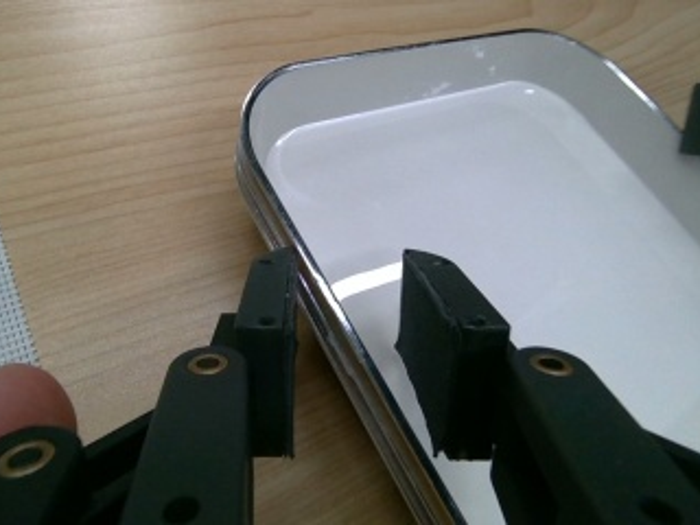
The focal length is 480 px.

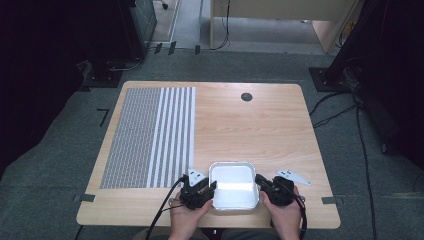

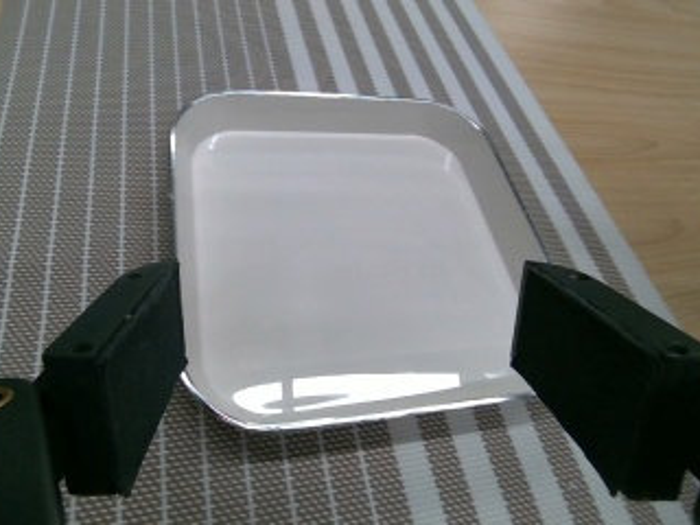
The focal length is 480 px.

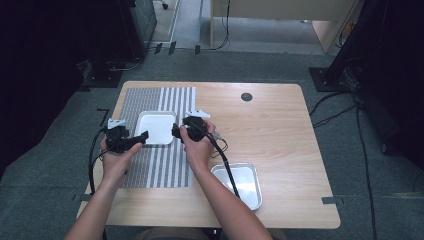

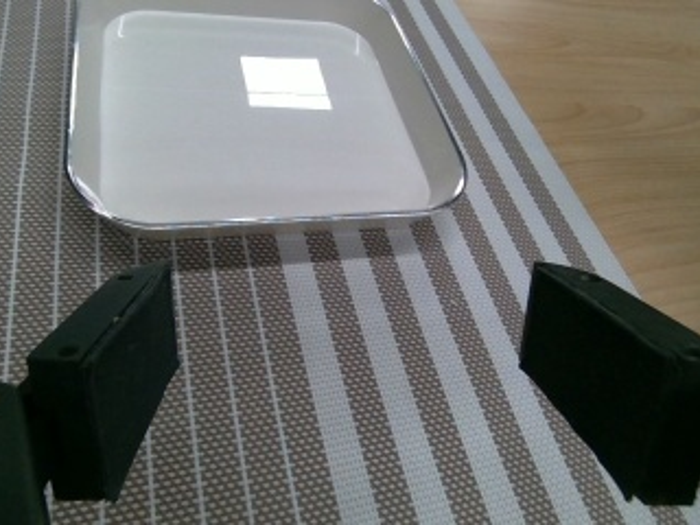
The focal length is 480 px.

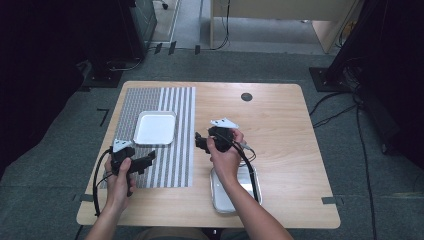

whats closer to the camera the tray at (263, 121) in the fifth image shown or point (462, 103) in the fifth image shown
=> The tray at (263, 121) in the fifth image shown
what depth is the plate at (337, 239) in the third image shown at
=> 20.5 centimetres
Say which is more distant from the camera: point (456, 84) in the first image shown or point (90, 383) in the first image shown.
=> Point (456, 84) in the first image shown
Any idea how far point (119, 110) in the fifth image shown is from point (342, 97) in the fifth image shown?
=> 10.2 centimetres
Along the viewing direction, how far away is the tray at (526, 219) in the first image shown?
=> 16.3 centimetres
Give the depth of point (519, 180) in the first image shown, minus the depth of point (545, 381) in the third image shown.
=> 7.9 centimetres
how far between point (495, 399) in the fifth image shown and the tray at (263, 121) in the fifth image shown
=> 14.6 centimetres
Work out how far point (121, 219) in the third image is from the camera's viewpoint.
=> 18.2 centimetres
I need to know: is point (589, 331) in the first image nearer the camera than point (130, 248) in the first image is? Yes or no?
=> No
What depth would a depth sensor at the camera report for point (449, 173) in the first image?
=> 16.0 centimetres
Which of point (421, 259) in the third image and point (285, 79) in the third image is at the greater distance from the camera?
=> Point (285, 79) in the third image
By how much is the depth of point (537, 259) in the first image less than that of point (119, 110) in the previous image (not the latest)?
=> 3.3 centimetres
